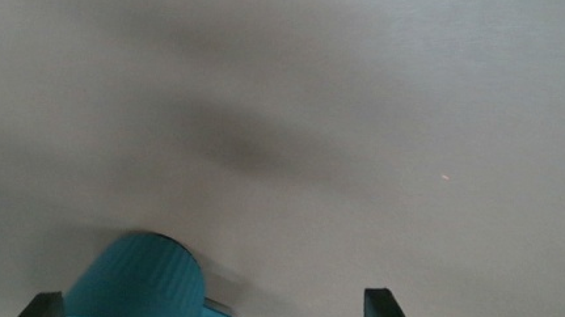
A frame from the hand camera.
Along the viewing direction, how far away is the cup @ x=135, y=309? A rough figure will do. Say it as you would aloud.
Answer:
Twenty-five centimetres.
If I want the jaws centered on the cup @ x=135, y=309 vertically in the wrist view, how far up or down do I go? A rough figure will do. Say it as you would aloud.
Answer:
Down by five centimetres.
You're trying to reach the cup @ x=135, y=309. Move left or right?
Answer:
Left.
